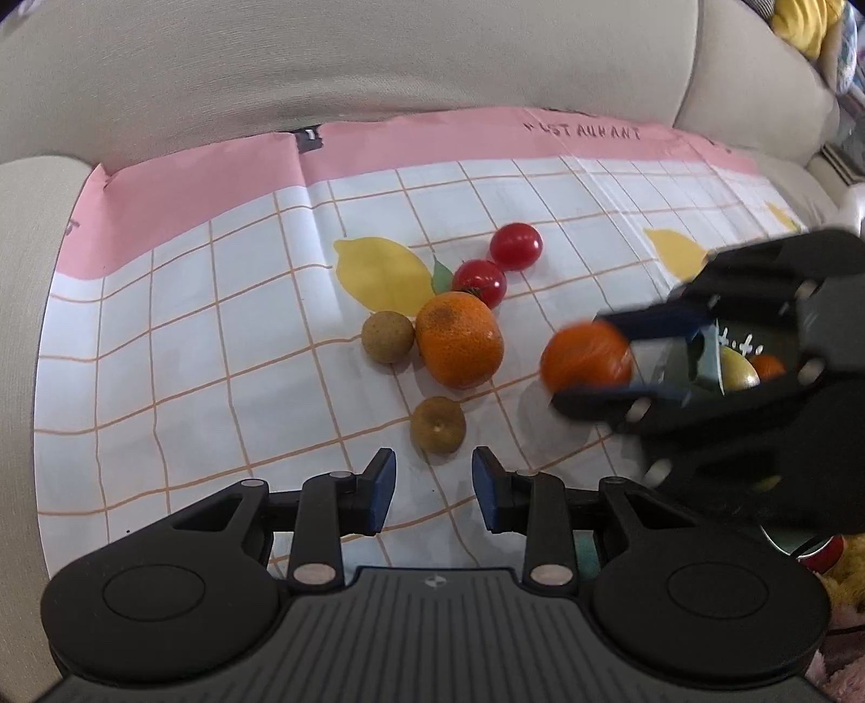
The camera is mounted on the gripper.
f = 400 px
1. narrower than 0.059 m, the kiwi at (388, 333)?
Yep
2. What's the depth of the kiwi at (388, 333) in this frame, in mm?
192 mm
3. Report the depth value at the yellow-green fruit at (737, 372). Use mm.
178 mm
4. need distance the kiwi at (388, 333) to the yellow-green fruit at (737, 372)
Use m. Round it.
0.19 m
